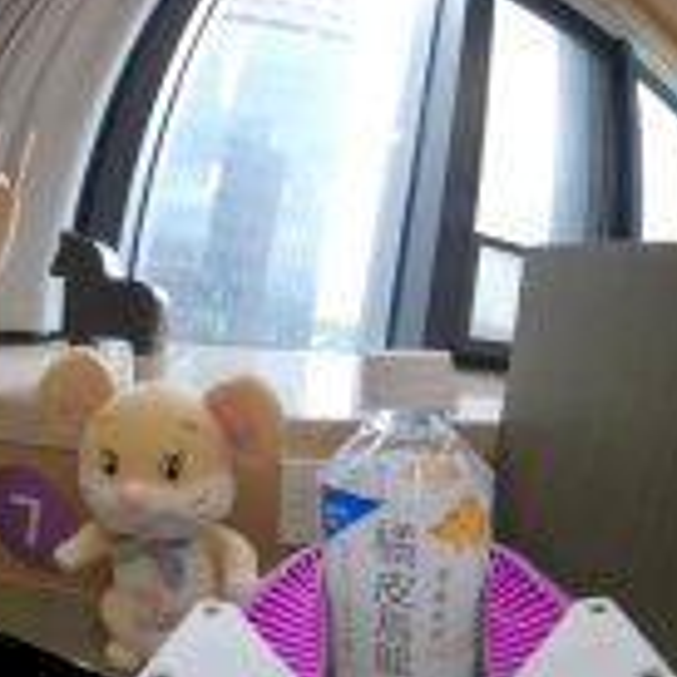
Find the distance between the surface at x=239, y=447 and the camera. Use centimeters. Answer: 29.4
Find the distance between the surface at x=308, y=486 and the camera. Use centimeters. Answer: 37.6
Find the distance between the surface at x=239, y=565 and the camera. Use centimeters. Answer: 28.4
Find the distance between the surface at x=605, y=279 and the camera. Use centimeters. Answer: 31.9
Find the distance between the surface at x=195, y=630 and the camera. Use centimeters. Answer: 8.2
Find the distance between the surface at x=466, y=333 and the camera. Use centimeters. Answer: 105.4
